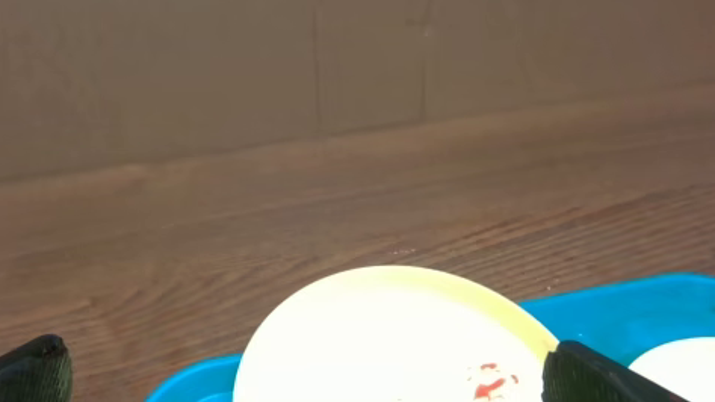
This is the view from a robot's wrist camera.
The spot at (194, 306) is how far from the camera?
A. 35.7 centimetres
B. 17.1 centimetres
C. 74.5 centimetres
A
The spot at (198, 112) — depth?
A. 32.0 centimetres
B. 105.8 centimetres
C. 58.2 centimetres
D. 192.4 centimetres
C
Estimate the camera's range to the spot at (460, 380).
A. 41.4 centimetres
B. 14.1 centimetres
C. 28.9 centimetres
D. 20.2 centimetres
C
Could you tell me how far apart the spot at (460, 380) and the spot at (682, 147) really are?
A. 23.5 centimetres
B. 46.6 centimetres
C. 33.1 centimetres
B
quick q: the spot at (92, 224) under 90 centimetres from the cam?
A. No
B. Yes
B
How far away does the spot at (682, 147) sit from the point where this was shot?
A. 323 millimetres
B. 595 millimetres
B
